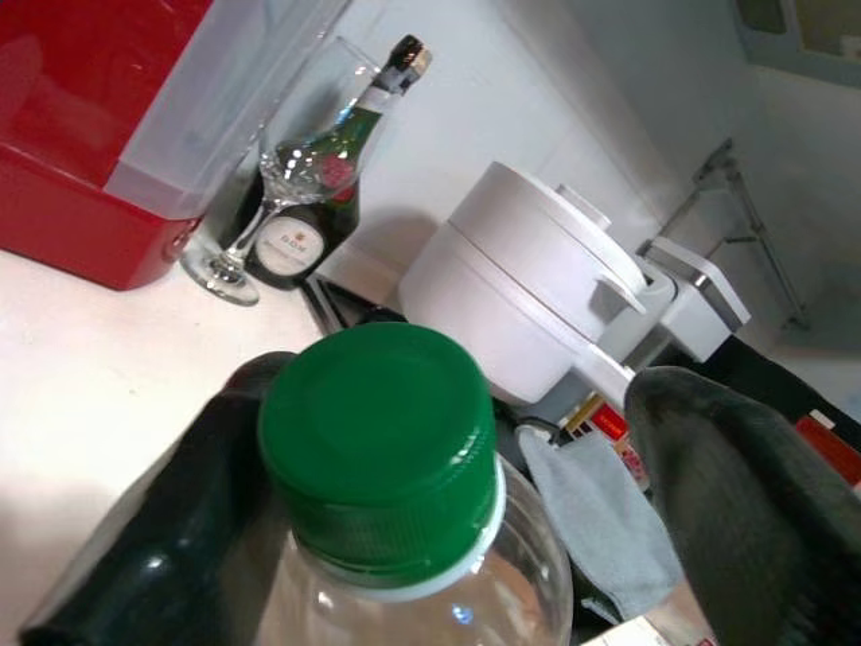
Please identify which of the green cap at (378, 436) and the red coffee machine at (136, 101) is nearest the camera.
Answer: green cap
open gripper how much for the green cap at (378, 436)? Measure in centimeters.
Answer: 2.6
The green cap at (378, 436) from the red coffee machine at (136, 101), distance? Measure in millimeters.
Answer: 278
